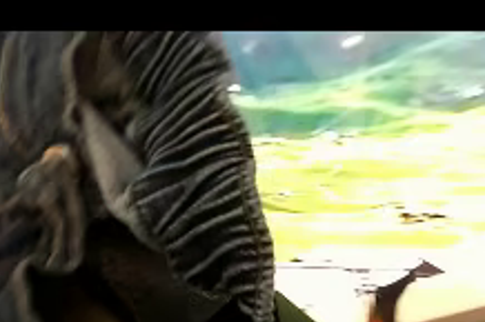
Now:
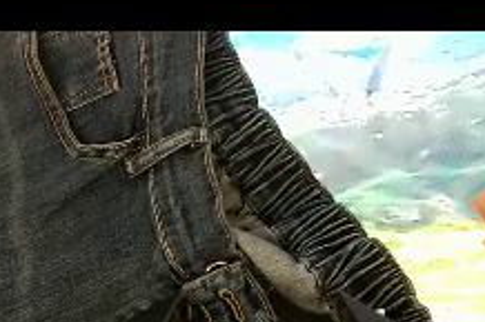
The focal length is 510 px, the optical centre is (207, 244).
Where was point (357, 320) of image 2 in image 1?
on the gripper
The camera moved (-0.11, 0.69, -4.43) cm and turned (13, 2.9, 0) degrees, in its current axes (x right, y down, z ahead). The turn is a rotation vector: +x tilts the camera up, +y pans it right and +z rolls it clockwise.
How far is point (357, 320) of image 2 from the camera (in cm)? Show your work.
Match in image 1: it moves with the camera, so can't triangulate
Depth: about 14.0 cm
